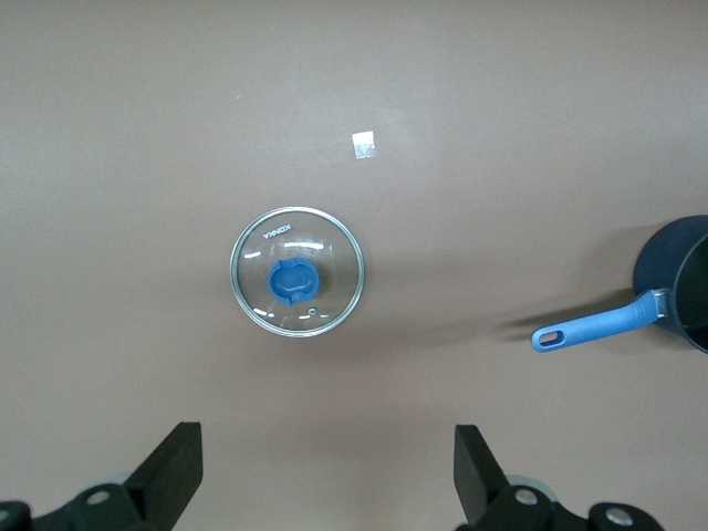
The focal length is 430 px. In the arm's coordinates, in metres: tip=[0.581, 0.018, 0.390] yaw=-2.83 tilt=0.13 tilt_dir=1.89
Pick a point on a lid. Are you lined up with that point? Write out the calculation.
Lid: at (295, 272)
Where the gripper would land: (348, 252)
Error right in the image ≈ -0.061 m
Error up in the image ≈ -0.014 m
Image right, in the arm's axes = (cos(yaw), sin(yaw)) = (cos(-2.83), sin(-2.83)) = (-0.952, -0.307)
Image up, in the arm's axes = (-sin(yaw), cos(yaw)) = (0.307, -0.952)
Move = error right × image right + error up × image up = -0.061 × (-0.952, -0.307) + (-0.014) × (0.307, -0.952) = (0.054, 0.032) m
Goal = tip + move = (0.581, 0.018) + (0.054, 0.032) = (0.635, 0.050) m
Distance to move = √(0.054² + 0.032²) = 0.063 m
Lined up (within 0.02 m)? 0.063 ≥ 0.02, so no
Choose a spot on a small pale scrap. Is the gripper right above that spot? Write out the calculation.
Small pale scrap: at (365, 145)
Where the gripper would land: (348, 252)
Error right in the image ≈ 0.025 m
Error up in the image ≈ 0.133 m
Image right, in the arm's axes = (cos(yaw), sin(yaw)) = (cos(-2.83), sin(-2.83)) = (-0.952, -0.307)
Image up, in the arm's axes = (-sin(yaw), cos(yaw)) = (0.307, -0.952)
Move = error right × image right + error up × image up = 0.025 × (-0.952, -0.307) + 0.133 × (0.307, -0.952) = (0.017, -0.134) m
Goal = tip + move = (0.581, 0.018) + (0.017, -0.134) = (0.598, -0.116) m
Distance to move = √(0.017² + (-0.134)²) = 0.135 m
Lined up (within 0.02 m)? 0.135 ≥ 0.02, so no
